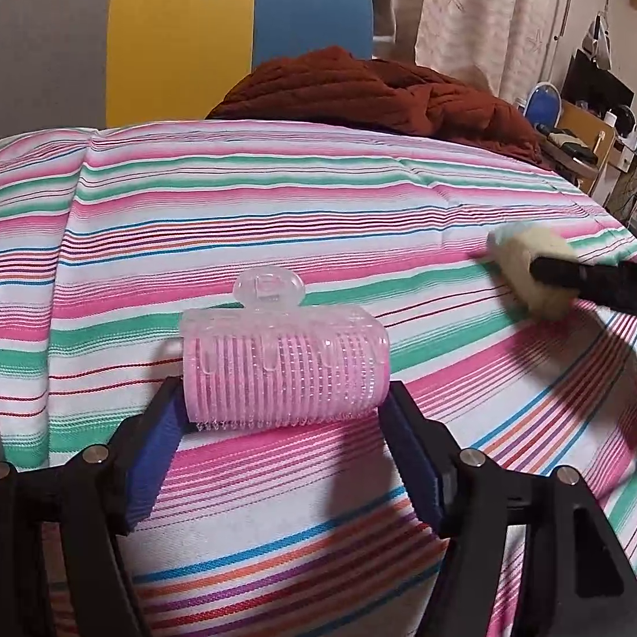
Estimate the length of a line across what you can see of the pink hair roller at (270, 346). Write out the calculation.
Actual size ~ 6.5 cm
Opposite edges: (181, 356), (388, 335)
Apparent size = sqrt((388 - 181)**2 + (356 - 335)**2) = 208 px
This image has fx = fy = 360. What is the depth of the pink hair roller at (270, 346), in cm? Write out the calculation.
Depth = focal length * actual size / apparent size = 360 * 6.5 / 208 = 11.2 cm
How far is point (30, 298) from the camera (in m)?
0.147
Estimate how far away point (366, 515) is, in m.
0.095
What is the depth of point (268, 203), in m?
0.241
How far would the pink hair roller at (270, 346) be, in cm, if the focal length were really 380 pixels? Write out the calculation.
Depth = focal length * actual size / apparent size = 380 * 6.5 / 208 = 11.9 cm
